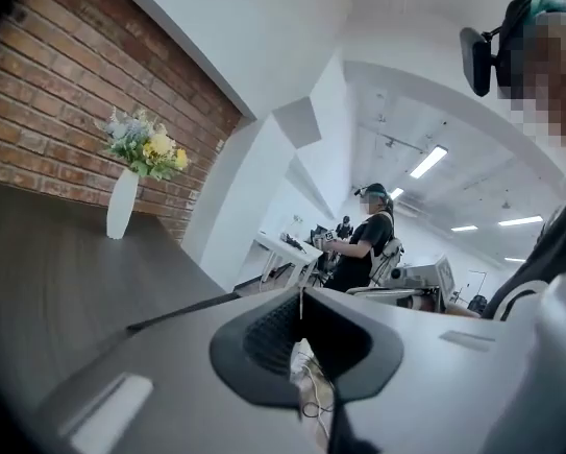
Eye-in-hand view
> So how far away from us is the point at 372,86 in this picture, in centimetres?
74.5 centimetres or so.
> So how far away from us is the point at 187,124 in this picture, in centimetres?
Roughly 55.9 centimetres from the viewpoint.
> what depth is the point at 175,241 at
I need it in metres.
Somewhere near 0.562 metres.
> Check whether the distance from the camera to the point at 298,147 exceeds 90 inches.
no
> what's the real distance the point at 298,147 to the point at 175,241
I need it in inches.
Best guess: 36.8 inches.
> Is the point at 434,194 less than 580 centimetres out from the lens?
yes
